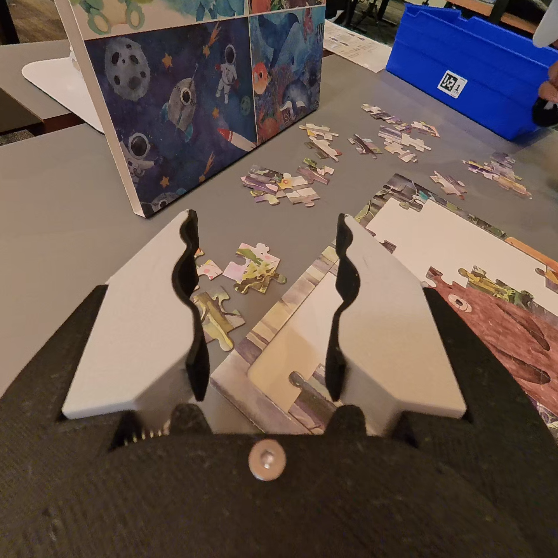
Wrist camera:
Estimate the camera's range to the spot at (183, 433). Answer in m. Answer in JSON.
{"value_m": 0.060}
Who's farther from the camera here, the spot at (554, 274) or the spot at (72, 26)? Answer in JSON.
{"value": "spot at (554, 274)"}
Give the depth of the spot at (135, 82) relative to the camera. Answer in m. Answer in JSON.
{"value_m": 0.175}
